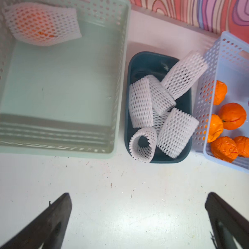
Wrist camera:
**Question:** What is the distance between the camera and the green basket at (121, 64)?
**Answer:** about 29.8 centimeters

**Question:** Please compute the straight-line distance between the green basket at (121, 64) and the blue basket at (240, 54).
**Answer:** about 38.6 centimeters

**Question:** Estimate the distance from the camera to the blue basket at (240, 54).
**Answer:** about 39.3 centimeters

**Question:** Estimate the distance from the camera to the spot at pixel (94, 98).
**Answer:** about 35.6 centimeters

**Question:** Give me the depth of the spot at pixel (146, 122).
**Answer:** about 30.0 centimeters

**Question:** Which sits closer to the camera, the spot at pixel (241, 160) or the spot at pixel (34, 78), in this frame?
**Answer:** the spot at pixel (34, 78)

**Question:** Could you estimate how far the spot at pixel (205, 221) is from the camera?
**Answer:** about 36.7 centimeters

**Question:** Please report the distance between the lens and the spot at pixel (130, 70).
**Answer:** about 34.4 centimeters

